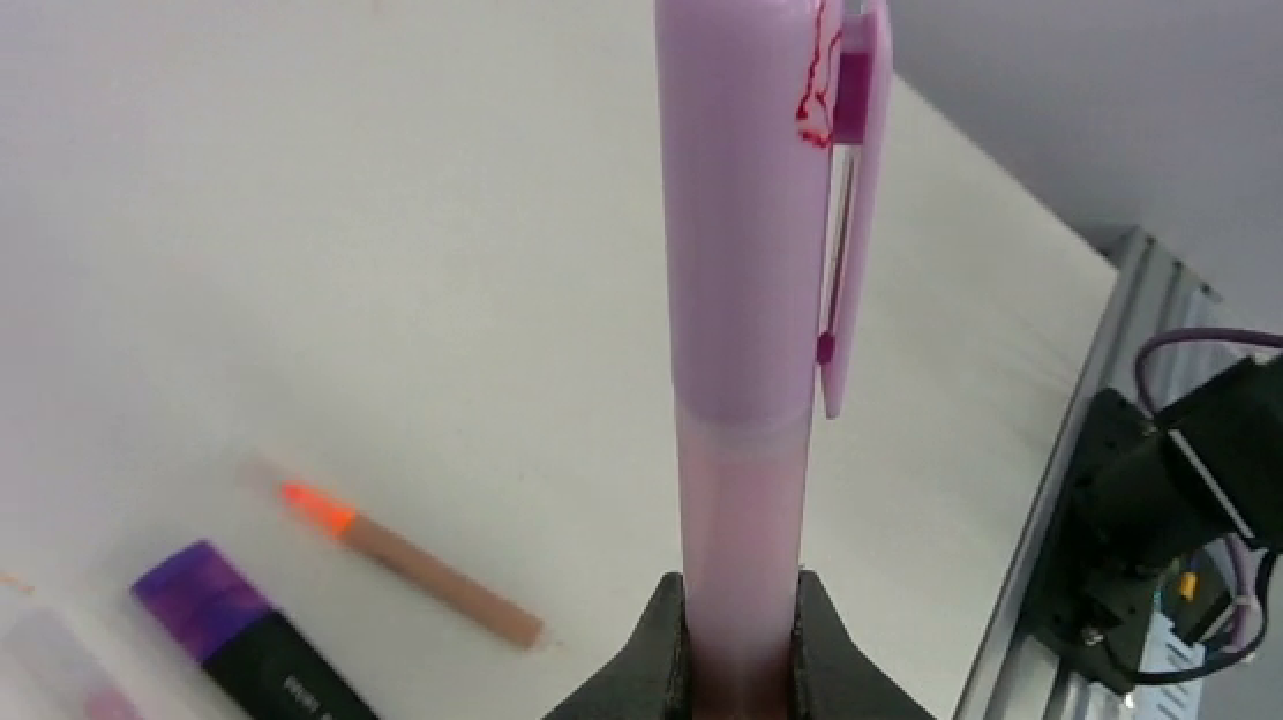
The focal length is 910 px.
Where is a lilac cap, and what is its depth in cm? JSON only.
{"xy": [197, 596], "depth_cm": 27.3}
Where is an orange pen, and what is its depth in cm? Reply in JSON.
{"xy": [377, 543], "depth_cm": 31.2}
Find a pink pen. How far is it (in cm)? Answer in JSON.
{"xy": [776, 81], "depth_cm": 6.7}
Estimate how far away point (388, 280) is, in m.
0.370
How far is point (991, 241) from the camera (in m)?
0.596
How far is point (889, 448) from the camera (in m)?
0.462
